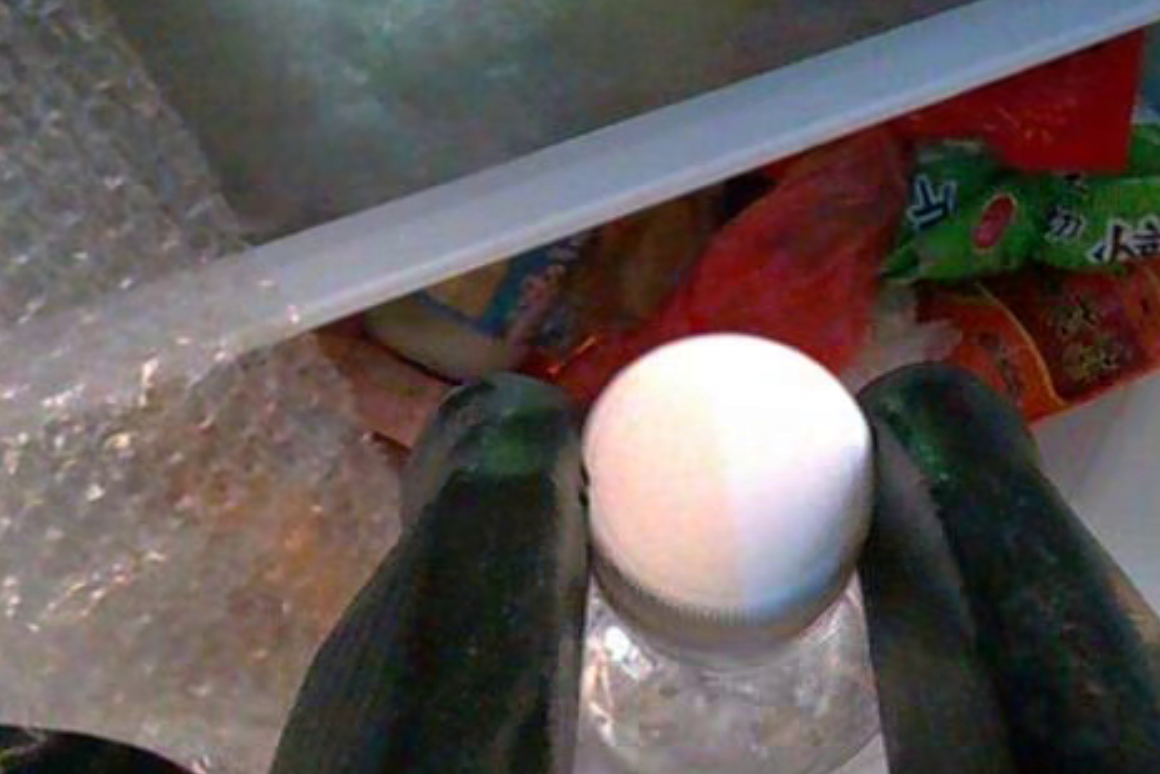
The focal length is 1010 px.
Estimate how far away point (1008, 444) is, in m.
0.081
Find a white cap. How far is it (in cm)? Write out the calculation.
Position in the image: (725, 447)
Endpoints: (727, 336), (727, 652)
Apparent span = 652 − 336 = 316 px
True span ≈ 2.8 cm
Depth = focal length × true span / apparent span = 1010 × 2.8 / 316 = 8.9 cm
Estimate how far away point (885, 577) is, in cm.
8.6
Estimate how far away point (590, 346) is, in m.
0.476
